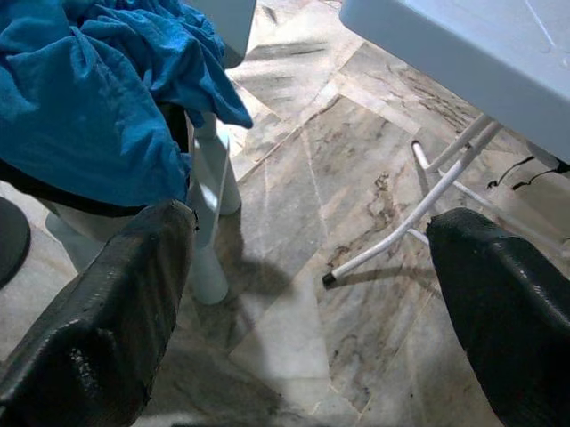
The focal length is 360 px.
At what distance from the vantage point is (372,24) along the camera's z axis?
0.991 feet

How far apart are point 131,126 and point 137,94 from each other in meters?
0.032

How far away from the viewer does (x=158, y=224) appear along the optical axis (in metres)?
0.078

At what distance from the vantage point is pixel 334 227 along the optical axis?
0.982m

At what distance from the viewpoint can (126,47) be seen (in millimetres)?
332

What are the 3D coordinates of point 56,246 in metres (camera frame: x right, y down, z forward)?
(-0.560, 0.083, 0.859)

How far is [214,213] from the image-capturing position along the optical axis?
2.202 feet

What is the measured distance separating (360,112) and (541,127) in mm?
952

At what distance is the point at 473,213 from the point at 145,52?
348mm

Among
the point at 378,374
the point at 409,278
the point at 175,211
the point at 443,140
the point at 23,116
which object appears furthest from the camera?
the point at 443,140

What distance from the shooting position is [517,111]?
0.276m

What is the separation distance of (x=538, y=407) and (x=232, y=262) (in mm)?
860

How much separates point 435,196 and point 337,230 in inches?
11.47

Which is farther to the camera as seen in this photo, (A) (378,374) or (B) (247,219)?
(B) (247,219)

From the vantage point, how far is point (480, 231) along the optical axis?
8.0 centimetres

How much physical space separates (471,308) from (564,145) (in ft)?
0.878

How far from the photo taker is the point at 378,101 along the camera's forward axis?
3.997ft

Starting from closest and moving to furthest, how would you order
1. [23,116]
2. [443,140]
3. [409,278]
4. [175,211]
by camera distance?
[175,211]
[23,116]
[409,278]
[443,140]

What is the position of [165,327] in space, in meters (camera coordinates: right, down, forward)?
(-0.027, 0.026, 0.079)

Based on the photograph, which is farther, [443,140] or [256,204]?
[443,140]

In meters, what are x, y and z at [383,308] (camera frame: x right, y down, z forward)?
(0.243, 0.242, 0.899)

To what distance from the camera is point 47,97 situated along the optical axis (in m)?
0.284
